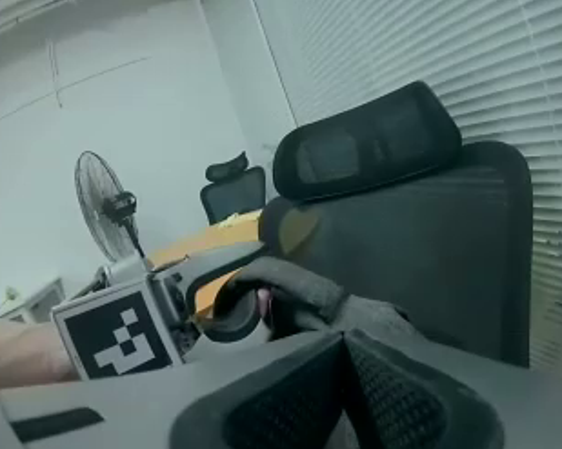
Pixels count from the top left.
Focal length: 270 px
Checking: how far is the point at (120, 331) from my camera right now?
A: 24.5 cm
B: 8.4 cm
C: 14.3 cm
C
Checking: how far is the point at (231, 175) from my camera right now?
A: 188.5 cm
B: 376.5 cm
A
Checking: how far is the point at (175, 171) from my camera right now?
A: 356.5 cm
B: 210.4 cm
B
